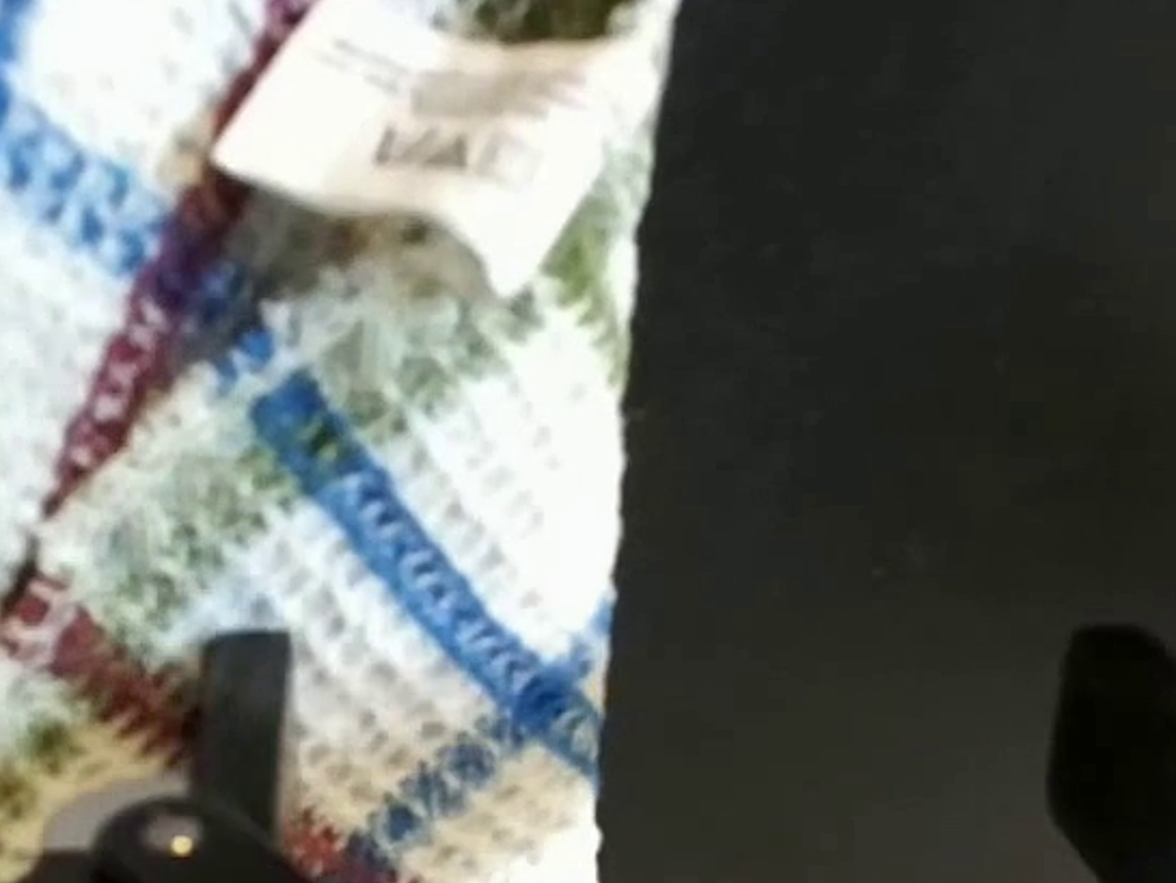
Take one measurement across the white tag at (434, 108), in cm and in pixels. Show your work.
True size ≈ 3.0 cm
Endpoints: (288, 44), (592, 178)
Apparent size = √((592 - 288)² + (178 - 44)²) = 332 px
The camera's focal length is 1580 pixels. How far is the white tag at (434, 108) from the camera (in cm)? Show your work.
Distance = focal length · true size / apparent size = 1580 · 3.0 / 332 = 14.3 cm
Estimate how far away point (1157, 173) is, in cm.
26.3
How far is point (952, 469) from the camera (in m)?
0.253
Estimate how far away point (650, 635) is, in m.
0.214
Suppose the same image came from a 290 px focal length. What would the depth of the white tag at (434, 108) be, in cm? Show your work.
Distance = focal length · true size / apparent size = 290 · 3.0 / 332 = 2.6 cm
